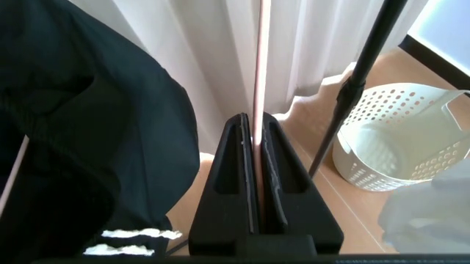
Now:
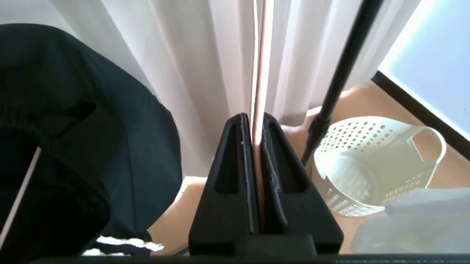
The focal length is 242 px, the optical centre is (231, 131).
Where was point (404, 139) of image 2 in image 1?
[438, 106]
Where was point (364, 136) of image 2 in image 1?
[390, 105]
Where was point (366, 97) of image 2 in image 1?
[391, 64]
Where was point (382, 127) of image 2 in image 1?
[411, 94]
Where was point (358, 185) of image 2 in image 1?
[383, 159]
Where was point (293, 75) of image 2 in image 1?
[311, 42]
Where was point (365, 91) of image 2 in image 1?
[390, 58]
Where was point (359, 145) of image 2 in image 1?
[384, 116]
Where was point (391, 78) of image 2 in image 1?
[421, 41]
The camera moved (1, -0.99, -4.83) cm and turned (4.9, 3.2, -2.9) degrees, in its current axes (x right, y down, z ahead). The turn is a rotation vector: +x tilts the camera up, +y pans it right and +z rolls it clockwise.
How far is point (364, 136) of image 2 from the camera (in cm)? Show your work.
In image 1: (390, 105)
Lens distortion: small
With the camera's turn undone = (390, 105) rotated by (-4.9, -3.2, 2.9) degrees = (371, 134)
Disparity in x = 371 - 364 = 7 px, too small to triangulate
Depth by eye ≈ 108.4 cm
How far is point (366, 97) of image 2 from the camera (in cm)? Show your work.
In image 1: (391, 64)
Lens distortion: small
With the camera's turn undone = (391, 64) rotated by (-4.9, -3.2, 2.9) degrees = (372, 95)
Disparity in x = 372 - 366 = 6 px, too small to triangulate
Depth by eye ≈ 143.2 cm
